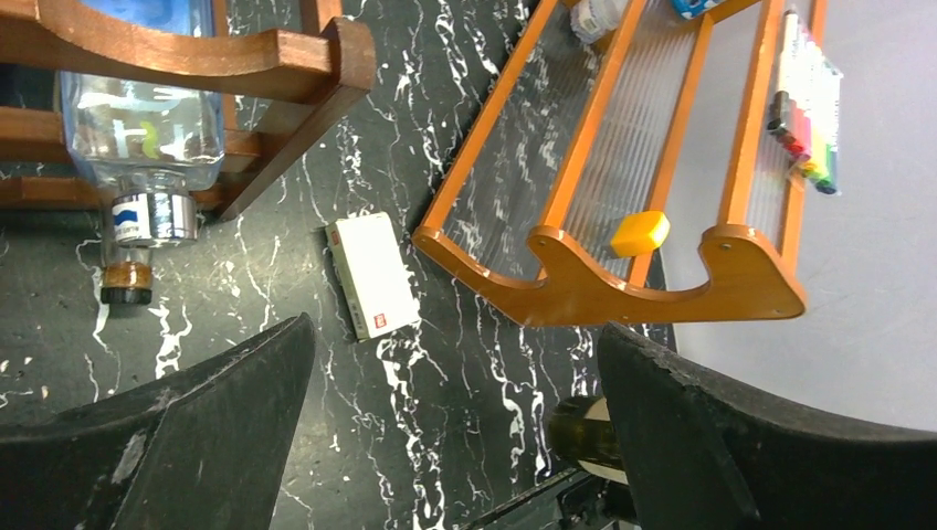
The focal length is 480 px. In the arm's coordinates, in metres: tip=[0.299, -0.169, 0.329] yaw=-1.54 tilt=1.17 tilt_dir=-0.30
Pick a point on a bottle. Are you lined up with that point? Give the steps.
Bottle: at (145, 129)
Where the gripper would land if lowered vertically: (225, 343)
Offset right in the picture ≈ -0.080 m
Offset up in the picture ≈ 0.089 m
Picture right, in the arm's axes = (cos(yaw), sin(yaw)) = (cos(-1.54), sin(-1.54)) = (0.031, -1.000)
Picture up, in the arm's axes = (-sin(yaw), cos(yaw)) = (1.000, 0.031)
Move = offset right × picture right + offset up × picture up = -0.080 × (0.031, -1.000) + 0.089 × (1.000, 0.031) = (0.087, 0.083) m
New position = tip + move = (0.299, -0.169) + (0.087, 0.083) = (0.386, -0.086) m
Distance to move = √(0.087² + 0.083²) = 0.120 m
Lined up (within 0.02 m)? 0.120 ≥ 0.02, so no
